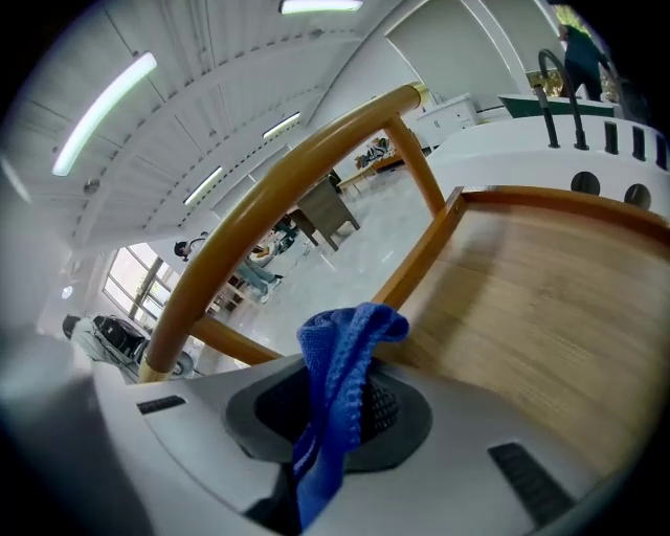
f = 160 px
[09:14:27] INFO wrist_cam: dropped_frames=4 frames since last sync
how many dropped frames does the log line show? the log line shows 4 dropped frames.
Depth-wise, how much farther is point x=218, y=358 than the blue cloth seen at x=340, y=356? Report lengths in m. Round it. approx. 2.3 meters
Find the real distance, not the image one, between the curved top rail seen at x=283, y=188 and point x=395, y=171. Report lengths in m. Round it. approx. 3.9 meters
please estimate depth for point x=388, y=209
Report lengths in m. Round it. approx. 1.9 meters
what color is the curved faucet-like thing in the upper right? black
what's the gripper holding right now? a blue cloth
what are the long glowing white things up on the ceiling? ceiling lights
